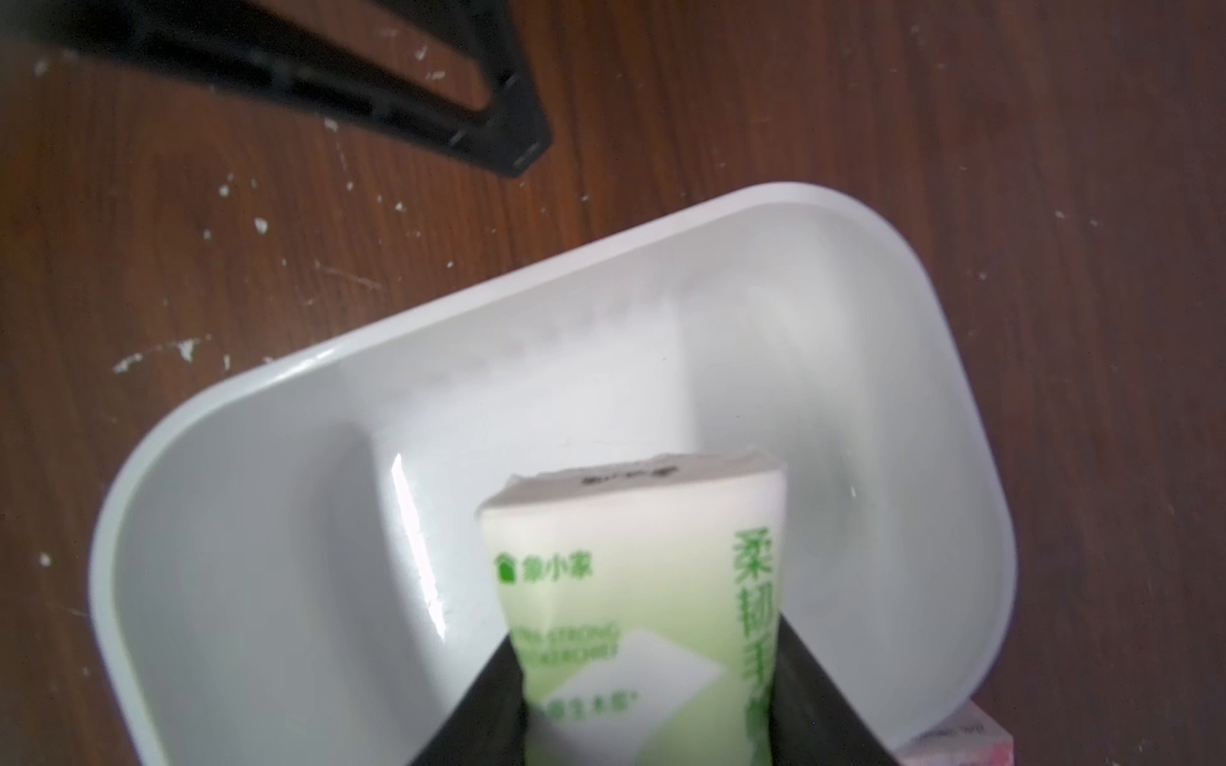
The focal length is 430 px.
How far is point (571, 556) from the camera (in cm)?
6.5
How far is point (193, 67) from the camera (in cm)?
6.5
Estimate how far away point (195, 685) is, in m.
0.112
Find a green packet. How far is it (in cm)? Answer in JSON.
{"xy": [636, 554], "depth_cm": 6.5}
